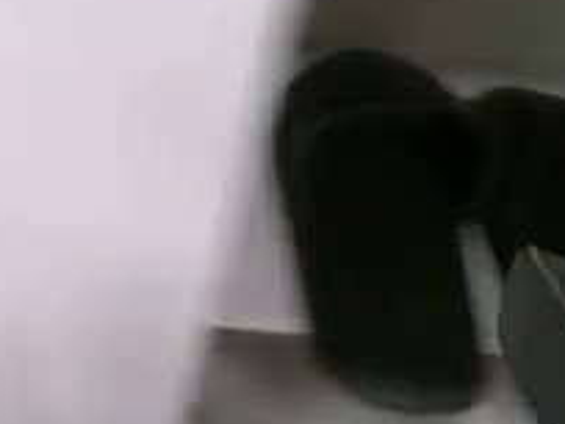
(1) Work out whether pixel (436, 103) or pixel (522, 81) is the more distant one.
(A) pixel (436, 103) (B) pixel (522, 81)
Solution: B
(2) What's the range from the camera to pixel (499, 101)?
(A) 27.2 cm (B) 100.9 cm (C) 52.4 cm
Solution: C
(3) How far back from the lens is pixel (355, 134)?
(A) 107.9 cm (B) 236.6 cm (C) 518.6 cm (D) 49.2 cm
Solution: D
(4) how far is it pixel (344, 90) to pixel (447, 272)
(A) 11.8 cm (B) 21.1 cm
Solution: A
